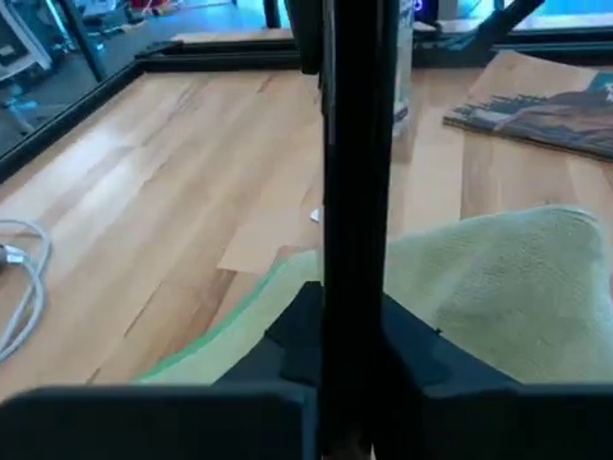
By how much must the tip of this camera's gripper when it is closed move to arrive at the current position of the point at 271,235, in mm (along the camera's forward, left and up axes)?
(236, 39, 15)

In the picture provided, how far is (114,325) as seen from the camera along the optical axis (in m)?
0.30

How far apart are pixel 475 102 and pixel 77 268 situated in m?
0.42

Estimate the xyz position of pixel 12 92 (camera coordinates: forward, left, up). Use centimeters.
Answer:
(242.3, 175.0, 81.6)

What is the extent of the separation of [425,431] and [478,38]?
0.56 metres

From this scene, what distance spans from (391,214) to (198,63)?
453mm

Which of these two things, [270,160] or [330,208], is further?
[270,160]

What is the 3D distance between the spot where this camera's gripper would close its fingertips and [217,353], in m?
0.16

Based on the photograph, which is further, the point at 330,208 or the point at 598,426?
the point at 330,208

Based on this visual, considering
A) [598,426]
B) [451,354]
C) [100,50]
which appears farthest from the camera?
[100,50]

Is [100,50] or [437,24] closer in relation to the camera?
[437,24]

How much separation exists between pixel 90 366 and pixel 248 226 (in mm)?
158

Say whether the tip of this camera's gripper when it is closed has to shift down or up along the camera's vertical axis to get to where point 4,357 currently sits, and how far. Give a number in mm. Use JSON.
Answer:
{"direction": "down", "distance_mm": 70}

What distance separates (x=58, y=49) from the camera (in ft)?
10.74

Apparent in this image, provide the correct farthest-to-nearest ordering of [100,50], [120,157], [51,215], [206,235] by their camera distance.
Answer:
[100,50]
[120,157]
[51,215]
[206,235]

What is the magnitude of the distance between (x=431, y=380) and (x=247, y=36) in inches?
29.69

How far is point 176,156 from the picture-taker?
46.4 cm

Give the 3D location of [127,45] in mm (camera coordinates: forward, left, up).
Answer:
(3480, 1522, 1564)

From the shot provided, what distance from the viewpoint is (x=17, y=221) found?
1.316 ft

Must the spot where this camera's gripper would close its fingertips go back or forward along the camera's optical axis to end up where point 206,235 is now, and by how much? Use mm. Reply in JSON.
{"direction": "forward", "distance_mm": 247}

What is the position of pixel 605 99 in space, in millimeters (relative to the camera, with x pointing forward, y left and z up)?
(410, -298, 130)

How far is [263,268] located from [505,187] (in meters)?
0.21

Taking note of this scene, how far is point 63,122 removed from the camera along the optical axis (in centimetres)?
54.6

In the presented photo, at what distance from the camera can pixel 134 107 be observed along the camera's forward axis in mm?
578

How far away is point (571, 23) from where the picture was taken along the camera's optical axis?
0.55 meters

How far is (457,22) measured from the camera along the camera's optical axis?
58.3cm

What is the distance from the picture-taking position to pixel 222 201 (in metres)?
0.39
